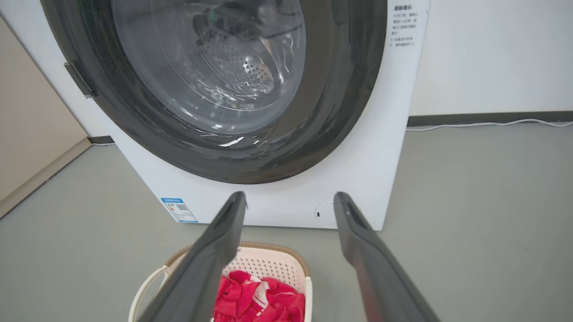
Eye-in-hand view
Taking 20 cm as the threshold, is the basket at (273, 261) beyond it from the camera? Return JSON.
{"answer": true}

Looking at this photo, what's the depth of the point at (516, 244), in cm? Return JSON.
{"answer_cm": 39.1}

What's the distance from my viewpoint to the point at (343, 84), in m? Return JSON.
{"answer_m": 0.298}

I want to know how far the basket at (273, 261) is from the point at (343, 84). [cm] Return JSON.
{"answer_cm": 32.7}

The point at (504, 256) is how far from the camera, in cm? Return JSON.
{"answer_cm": 38.4}

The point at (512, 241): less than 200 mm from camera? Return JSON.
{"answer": false}

